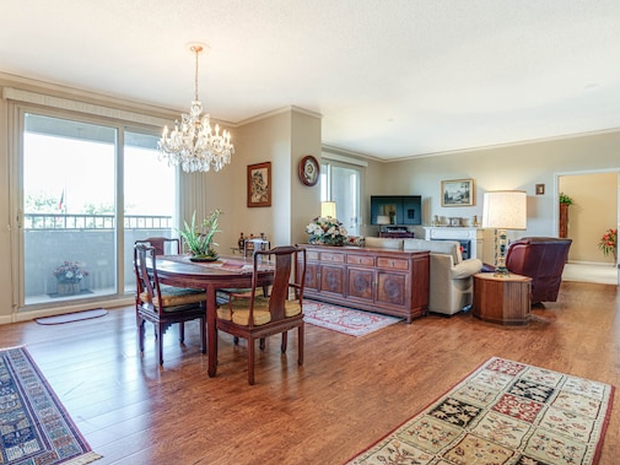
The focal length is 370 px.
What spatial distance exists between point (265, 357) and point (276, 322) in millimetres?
494

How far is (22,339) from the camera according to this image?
11.0 ft

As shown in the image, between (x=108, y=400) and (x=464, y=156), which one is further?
(x=464, y=156)

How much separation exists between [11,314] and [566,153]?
9075 mm

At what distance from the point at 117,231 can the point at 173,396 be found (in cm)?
318

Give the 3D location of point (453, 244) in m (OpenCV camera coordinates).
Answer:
(1.70, 0.15, 4.50)

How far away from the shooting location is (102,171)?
4.71 m

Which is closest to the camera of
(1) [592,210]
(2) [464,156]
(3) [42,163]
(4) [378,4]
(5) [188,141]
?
(4) [378,4]

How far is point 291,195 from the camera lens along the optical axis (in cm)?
531

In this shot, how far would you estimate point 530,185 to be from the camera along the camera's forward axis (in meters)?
7.54

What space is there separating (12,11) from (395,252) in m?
4.16

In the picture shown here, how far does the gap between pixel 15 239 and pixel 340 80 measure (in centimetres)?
411

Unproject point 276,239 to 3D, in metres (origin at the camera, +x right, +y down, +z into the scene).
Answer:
(-0.51, 0.11, 5.52)

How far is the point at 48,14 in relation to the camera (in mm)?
2831

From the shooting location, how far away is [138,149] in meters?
5.03

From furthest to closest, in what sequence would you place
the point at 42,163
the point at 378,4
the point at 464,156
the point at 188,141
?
1. the point at 464,156
2. the point at 42,163
3. the point at 188,141
4. the point at 378,4

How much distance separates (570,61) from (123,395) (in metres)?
5.00

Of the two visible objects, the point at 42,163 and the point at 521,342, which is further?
the point at 42,163

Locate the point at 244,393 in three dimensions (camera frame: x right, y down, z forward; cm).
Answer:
(-44, 107, 241)

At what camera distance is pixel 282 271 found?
2652 millimetres

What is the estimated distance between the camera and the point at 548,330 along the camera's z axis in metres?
4.00

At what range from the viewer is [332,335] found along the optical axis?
369 centimetres

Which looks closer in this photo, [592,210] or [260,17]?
[260,17]
